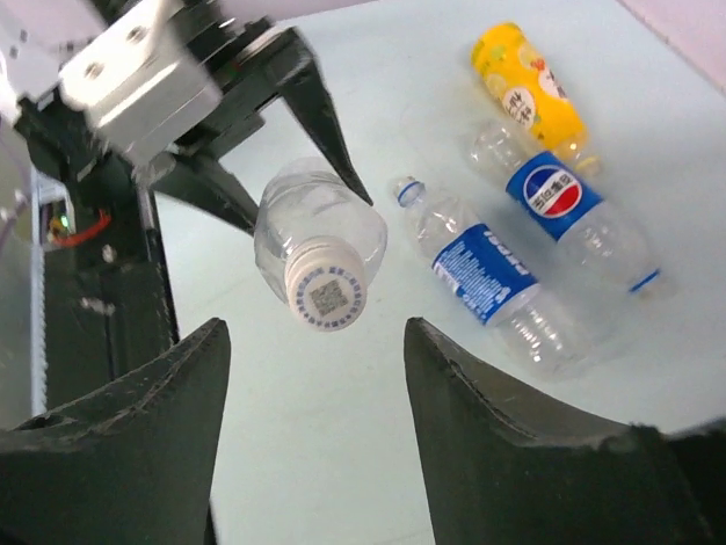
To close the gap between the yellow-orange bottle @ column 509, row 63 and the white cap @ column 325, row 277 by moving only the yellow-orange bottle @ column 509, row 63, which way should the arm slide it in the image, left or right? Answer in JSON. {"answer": "left"}
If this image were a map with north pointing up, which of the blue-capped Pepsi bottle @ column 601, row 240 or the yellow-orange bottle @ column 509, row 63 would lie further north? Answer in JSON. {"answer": "the yellow-orange bottle"}
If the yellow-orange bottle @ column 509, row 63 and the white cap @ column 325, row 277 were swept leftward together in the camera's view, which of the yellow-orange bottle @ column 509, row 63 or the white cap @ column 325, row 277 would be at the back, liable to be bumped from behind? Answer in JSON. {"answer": "the yellow-orange bottle"}
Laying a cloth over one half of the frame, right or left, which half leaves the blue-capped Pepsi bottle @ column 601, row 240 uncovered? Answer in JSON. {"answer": "left"}
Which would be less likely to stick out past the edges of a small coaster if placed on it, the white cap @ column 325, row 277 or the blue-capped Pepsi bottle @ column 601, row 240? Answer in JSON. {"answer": "the white cap"}
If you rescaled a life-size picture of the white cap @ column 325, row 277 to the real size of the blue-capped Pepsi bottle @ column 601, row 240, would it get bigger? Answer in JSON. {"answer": "yes"}
